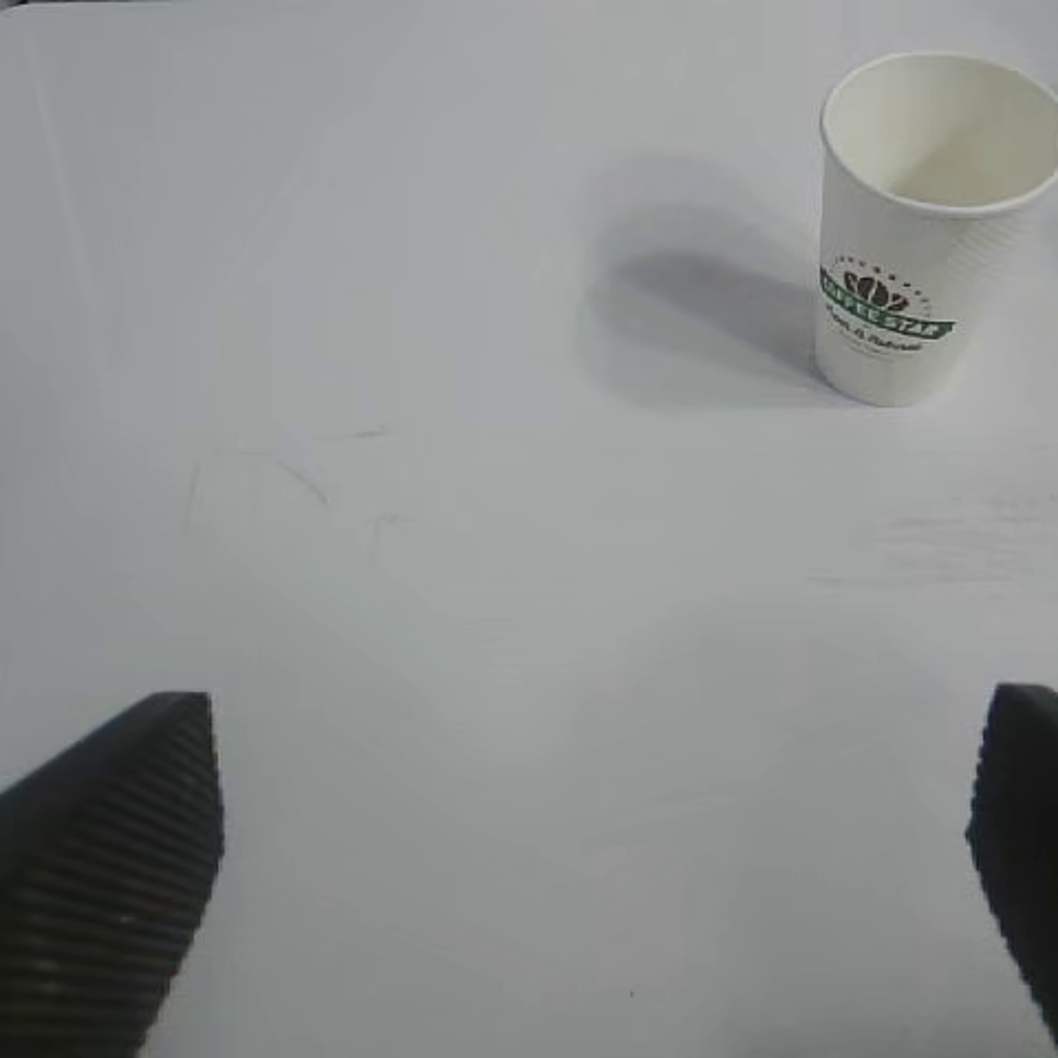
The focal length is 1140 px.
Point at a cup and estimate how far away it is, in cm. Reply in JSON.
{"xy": [942, 221], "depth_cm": 37.3}
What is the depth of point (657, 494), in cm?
45.9
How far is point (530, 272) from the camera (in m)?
0.53
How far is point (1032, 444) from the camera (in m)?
0.47
